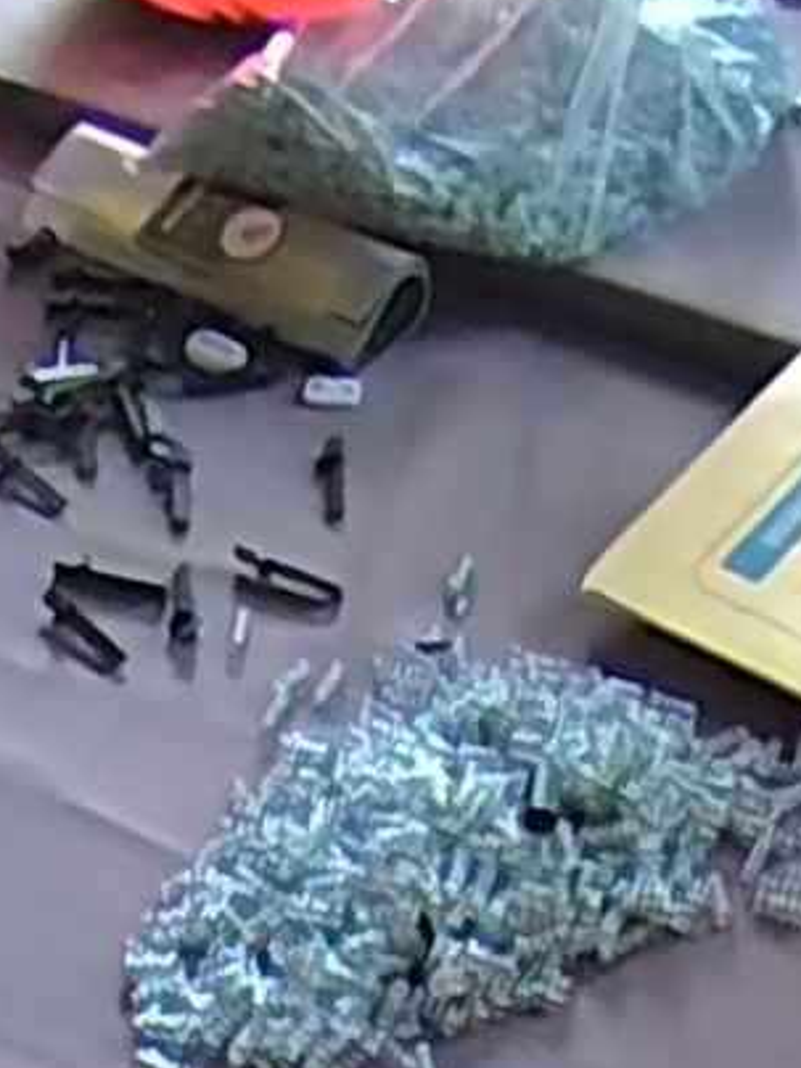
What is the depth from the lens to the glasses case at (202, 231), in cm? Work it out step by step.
Edges: (34, 172), (416, 325)
True size across the view ≈ 14.3 cm
Apparent size = √((416 - 34)² + (325 - 172)²) = 412 px
Focal length ≈ 1940 px
Depth = focal length · true size / apparent size = 1940 · 14.3 / 412 = 67.3 cm
